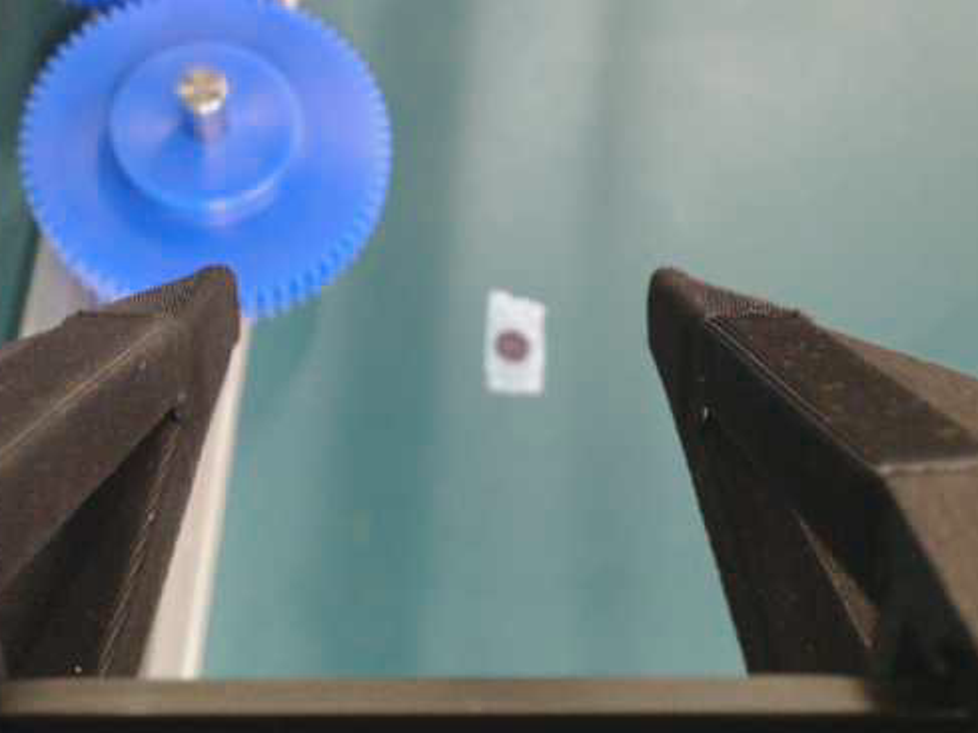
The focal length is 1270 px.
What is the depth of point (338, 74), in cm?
35.7
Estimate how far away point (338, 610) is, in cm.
34.0
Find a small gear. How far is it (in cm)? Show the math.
Pixel: (204, 128)
Edge pixels: (22, 125), (388, 175)
Size in the image = √((388 − 22)² + (175 − 125)²) = 369 px
Real size ≈ 9.9 cm
Distance from the camera = focal length × real size / size in the image = 1270 × 9.9 / 369 = 34.1 cm
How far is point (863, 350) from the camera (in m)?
0.13
